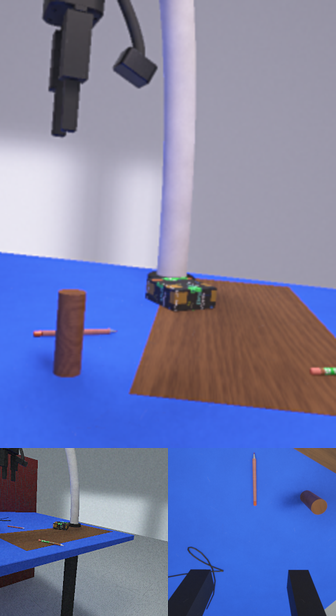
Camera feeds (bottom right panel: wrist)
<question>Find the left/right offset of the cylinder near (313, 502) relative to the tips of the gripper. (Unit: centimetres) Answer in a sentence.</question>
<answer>The off-center distance of the cylinder near (313, 502) from the gripper centerline is 8.6 centimetres right.</answer>
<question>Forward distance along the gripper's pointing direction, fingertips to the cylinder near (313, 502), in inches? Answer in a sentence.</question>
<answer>Counting only the direction the gripper points, the cylinder near (313, 502) is ahead of the jaw tips by 6.1 inches.</answer>
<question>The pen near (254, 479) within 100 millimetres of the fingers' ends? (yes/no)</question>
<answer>no</answer>
